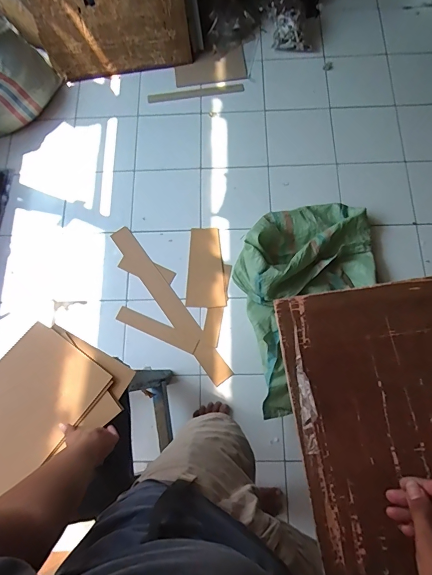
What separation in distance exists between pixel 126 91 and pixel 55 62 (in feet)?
1.198

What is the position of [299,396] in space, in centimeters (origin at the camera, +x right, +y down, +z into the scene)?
(12.0, 15.6, 53.4)

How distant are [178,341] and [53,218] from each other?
0.818 metres

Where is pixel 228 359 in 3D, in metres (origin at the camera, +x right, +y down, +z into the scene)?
(0.049, 0.280, 1.448)

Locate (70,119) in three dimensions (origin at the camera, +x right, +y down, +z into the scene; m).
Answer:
(-0.720, -0.831, 1.845)

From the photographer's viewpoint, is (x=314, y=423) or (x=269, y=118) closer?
(x=314, y=423)

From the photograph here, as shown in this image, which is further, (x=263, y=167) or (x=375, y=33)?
(x=375, y=33)

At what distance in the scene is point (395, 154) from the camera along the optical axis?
171.6cm

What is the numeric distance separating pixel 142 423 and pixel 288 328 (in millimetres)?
983

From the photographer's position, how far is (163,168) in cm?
176.2

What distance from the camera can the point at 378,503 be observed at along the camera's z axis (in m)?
0.489

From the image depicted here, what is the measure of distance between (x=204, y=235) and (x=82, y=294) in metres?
0.572

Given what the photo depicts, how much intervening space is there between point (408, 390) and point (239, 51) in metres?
1.945

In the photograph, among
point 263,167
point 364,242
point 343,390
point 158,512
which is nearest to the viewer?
point 158,512

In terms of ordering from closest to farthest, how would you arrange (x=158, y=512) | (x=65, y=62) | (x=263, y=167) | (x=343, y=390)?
(x=158, y=512)
(x=343, y=390)
(x=263, y=167)
(x=65, y=62)

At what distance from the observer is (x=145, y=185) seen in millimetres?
1730

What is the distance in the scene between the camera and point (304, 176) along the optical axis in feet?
5.499

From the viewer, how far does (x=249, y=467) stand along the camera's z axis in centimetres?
74.4

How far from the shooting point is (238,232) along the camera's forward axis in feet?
5.223

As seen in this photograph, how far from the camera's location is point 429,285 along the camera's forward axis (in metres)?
0.570

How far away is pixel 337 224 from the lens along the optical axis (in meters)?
1.483

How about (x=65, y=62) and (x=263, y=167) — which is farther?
(x=65, y=62)

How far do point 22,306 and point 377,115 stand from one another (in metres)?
1.849
